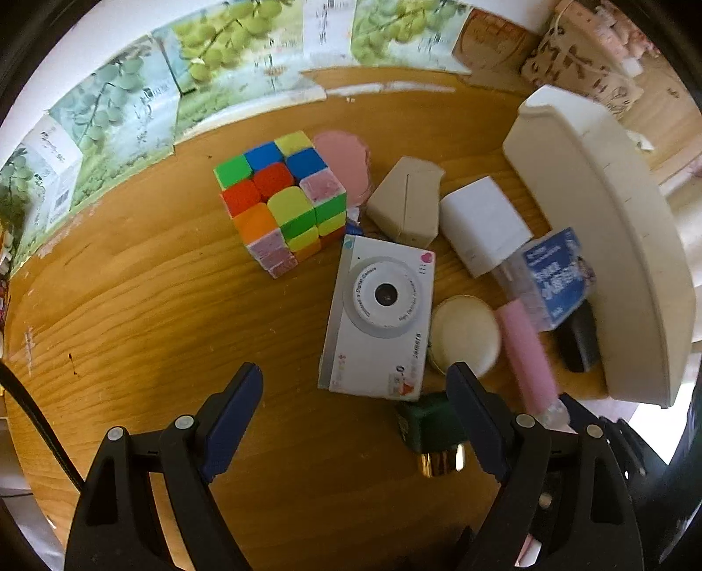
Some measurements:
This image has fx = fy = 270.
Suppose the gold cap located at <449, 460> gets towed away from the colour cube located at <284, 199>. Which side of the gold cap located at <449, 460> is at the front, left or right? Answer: right
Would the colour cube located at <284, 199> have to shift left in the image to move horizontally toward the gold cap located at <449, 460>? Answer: no
